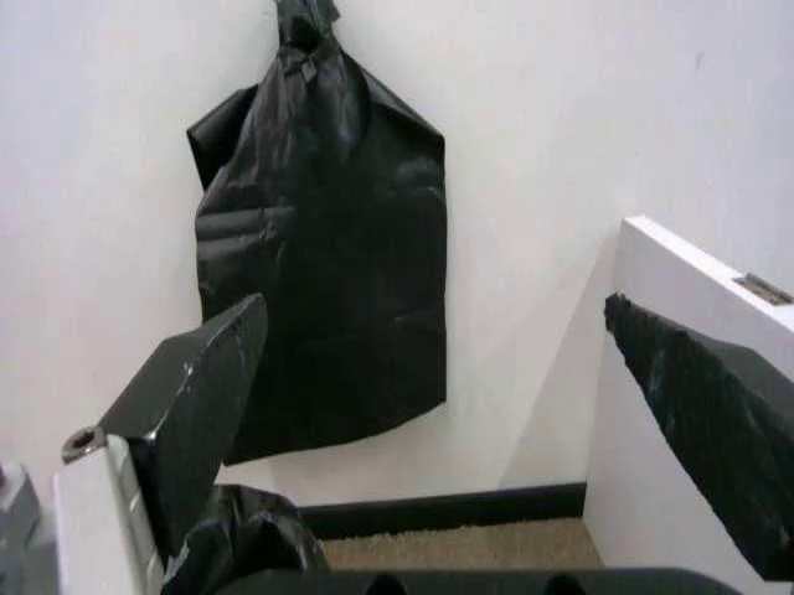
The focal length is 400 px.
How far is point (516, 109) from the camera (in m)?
0.42
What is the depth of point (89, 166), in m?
0.45
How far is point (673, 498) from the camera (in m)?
0.41
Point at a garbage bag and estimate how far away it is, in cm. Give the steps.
Pixel: (320, 217)
Endpoints: (198, 235), (445, 219)
Size in the image = sqrt((445 - 198)^2 + (235 - 219)^2) = 248 px
Real size ≈ 28.0 cm
Depth = focal length * real size / size in the image = 400 * 28.0 / 248 = 45.2 cm
